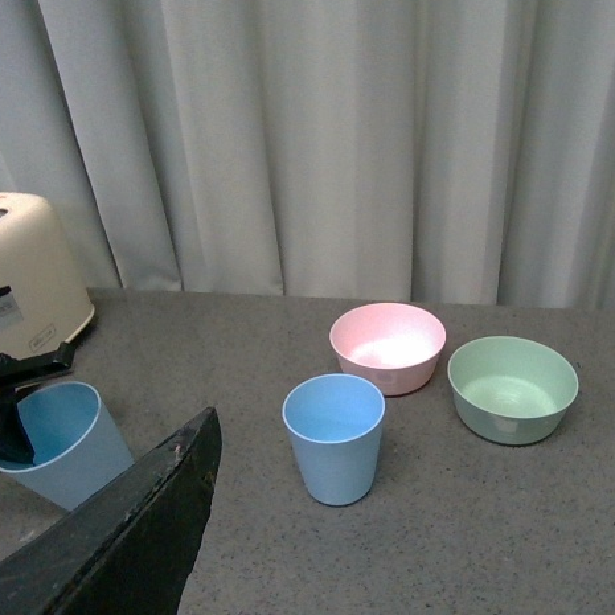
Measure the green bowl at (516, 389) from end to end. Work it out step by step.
True size: about 11.6 cm
Edges: (452, 390), (577, 390)
Size in pixels = 577 - 452 = 125 px
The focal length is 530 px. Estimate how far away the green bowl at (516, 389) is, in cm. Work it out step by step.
Distance from the camera = focal length * true size / size in pixels = 530 * 11.6 / 125 = 49.2 cm
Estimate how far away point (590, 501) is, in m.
0.423
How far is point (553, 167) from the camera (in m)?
0.626
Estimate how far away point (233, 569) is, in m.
0.373
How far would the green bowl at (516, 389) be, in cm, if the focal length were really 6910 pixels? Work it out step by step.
Distance from the camera = focal length * true size / size in pixels = 6910 * 11.6 / 125 = 641.2 cm
